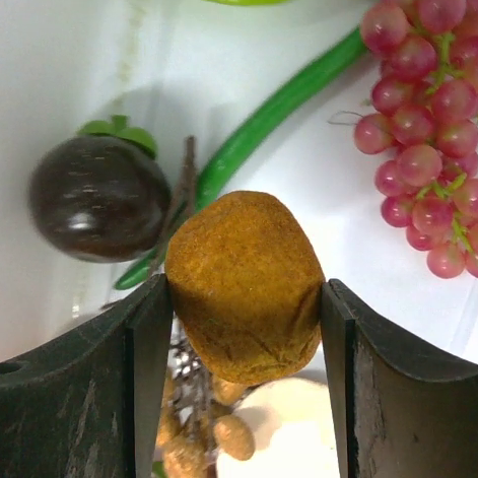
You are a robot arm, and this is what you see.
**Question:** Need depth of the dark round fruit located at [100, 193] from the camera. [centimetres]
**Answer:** 18.8 cm

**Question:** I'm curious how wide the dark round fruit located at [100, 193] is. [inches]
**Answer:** 2.4 in

